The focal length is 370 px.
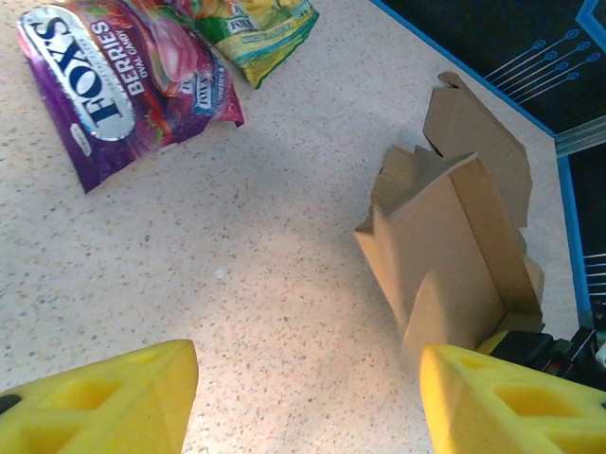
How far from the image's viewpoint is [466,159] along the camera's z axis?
1.137 ft

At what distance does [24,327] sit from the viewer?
230 mm

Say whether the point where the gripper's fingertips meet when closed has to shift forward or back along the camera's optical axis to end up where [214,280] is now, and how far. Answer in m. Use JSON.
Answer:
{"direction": "forward", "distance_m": 0.210}

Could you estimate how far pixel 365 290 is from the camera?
1.269 feet

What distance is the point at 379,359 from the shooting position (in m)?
0.376

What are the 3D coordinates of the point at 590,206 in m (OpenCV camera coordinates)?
(0.578, -0.040, 0.734)

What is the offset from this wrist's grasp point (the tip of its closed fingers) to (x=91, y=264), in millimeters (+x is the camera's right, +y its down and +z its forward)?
(-150, -8, 164)

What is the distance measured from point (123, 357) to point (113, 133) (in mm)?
220

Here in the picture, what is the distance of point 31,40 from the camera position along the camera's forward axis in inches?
9.37

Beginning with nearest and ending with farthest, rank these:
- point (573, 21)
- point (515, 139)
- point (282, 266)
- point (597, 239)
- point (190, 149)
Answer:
point (190, 149)
point (282, 266)
point (573, 21)
point (515, 139)
point (597, 239)

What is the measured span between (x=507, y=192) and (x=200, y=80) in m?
0.504

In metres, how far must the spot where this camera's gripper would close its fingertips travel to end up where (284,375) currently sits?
0.244

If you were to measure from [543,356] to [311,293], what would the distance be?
21.0cm

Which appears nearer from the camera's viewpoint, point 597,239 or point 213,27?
point 213,27

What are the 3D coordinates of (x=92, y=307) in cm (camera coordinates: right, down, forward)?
(-14.5, 5.6, 25.2)

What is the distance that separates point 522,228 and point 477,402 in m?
0.626

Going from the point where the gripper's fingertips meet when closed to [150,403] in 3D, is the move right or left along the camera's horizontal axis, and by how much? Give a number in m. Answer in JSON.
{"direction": "left", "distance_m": 0.030}

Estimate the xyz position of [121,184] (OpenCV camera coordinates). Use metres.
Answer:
(-0.139, -0.032, 0.281)

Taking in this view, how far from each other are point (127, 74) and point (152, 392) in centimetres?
25.3

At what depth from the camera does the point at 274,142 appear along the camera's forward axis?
0.367 meters

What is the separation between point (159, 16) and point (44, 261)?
0.200 metres

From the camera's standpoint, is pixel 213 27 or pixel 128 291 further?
pixel 213 27

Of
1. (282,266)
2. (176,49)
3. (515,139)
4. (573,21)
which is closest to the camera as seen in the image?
(176,49)

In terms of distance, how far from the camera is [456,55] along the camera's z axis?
2.049 ft

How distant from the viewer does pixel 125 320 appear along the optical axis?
261 millimetres

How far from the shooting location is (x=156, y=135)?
288mm

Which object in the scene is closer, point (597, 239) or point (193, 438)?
point (193, 438)
